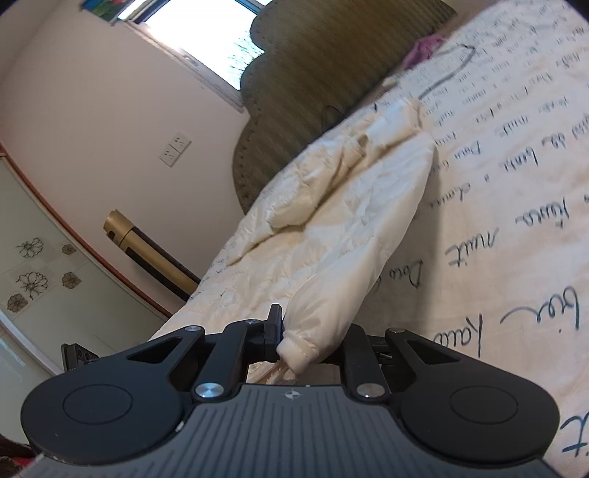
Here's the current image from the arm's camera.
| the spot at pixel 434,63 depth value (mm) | 547 |
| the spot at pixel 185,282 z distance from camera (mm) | 1229 |
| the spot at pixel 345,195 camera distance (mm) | 408 |
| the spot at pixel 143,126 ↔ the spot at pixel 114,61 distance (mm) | 509 |
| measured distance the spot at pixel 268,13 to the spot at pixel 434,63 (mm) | 1103 |
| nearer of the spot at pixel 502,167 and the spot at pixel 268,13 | spot at pixel 502,167 |
